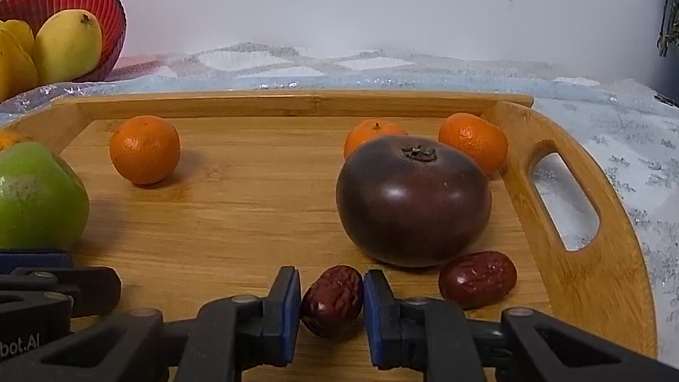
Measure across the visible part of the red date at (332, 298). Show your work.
Physical size ≈ 2.5 cm
Edges: (328, 339), (336, 265)
Apparent size = √((336 − 328)² + (339 − 265)²) = 74 px
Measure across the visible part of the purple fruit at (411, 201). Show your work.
Physical size ≈ 6.5 cm
Edges: (335, 194), (491, 210)
Apparent size = √((491 − 335)² + (210 − 194)²) = 157 px
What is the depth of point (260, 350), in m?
0.094
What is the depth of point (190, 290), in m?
0.187
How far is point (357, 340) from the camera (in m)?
0.160
